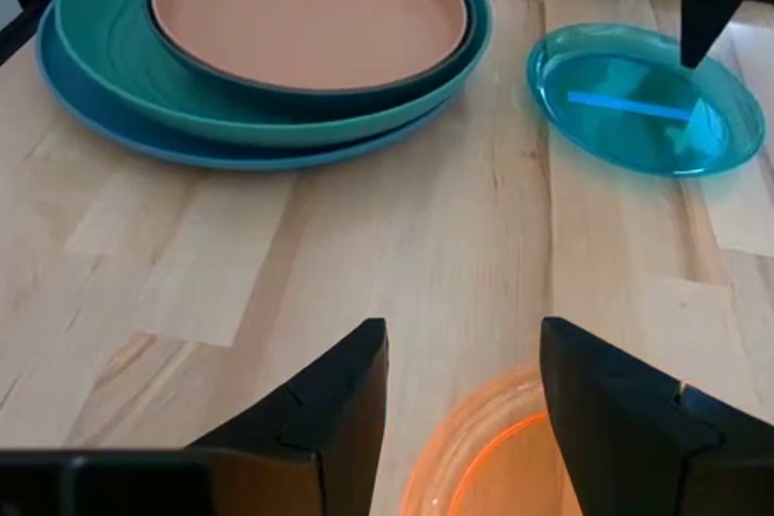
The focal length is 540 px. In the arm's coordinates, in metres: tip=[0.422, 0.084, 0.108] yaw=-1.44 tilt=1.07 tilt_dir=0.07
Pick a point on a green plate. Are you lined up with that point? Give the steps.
Green plate: pixel (119, 52)
Where the gripper would land, going straight down: (415, 499)
Error right in the image: about -0.177 m
Error up in the image: about 0.228 m
Image right, in the arm's axes = (cos(yaw), sin(yaw)) = (cos(-1.44), sin(-1.44)) = (0.130, -0.991)
Image up, in the arm's axes = (-sin(yaw), cos(yaw)) = (0.991, 0.130)
Move = error right * image right + error up * image up = -0.177 * (0.130, -0.991) + 0.228 * (0.991, 0.130) = (0.203, 0.205) m
Goal = tip + move = (0.422, 0.084) + (0.203, 0.205) = (0.625, 0.289) m
Length of the move = sqrt(0.203^2 + 0.205^2) = 0.289 m
Lined up (within 0.02 m)? 0.289 >= 0.02, so no
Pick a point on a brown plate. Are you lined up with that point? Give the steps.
Brown plate: pixel (303, 15)
Where the gripper would land, going straight down: (415, 499)
Error right in the image: about -0.078 m
Error up in the image: about 0.274 m
Image right, in the arm's axes = (cos(yaw), sin(yaw)) = (cos(-1.44), sin(-1.44)) = (0.130, -0.991)
Image up, in the arm's axes = (-sin(yaw), cos(yaw)) = (0.991, 0.130)
Move = error right * image right + error up * image up = -0.078 * (0.130, -0.991) + 0.274 * (0.991, 0.130) = (0.261, 0.113) m
Goal = tip + move = (0.422, 0.084) + (0.261, 0.113) = (0.683, 0.197) m
Length of the move = sqrt(0.261^2 + 0.113^2) = 0.284 m
Lined up (within 0.02 m)? 0.284 >= 0.02, so no
